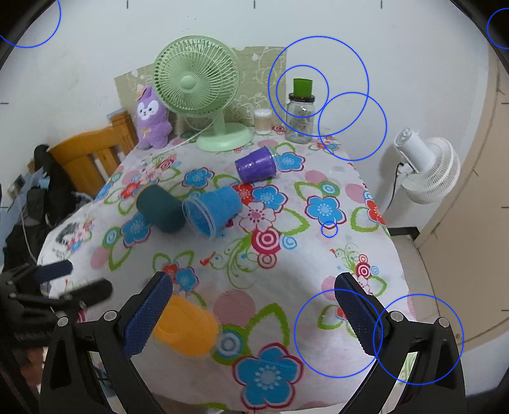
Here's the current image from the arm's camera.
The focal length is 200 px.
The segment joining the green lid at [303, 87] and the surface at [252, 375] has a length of fifty-nine centimetres.
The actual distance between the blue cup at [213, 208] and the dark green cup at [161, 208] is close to ten centimetres.
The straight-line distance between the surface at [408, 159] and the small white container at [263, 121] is fifty-three centimetres.
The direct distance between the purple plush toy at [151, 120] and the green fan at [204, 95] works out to twenty-six centimetres.
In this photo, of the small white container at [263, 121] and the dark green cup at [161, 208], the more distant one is the small white container.
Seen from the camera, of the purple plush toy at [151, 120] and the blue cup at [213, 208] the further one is the purple plush toy.
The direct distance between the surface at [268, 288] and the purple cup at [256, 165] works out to twenty-three centimetres.
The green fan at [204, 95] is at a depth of thirty-seven centimetres.
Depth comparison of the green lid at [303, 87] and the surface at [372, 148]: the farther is the surface at [372, 148].
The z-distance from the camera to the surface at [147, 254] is thirty-one centimetres.
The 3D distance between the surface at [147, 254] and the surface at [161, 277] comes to twenty-five centimetres.
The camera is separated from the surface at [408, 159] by fifty-one centimetres.
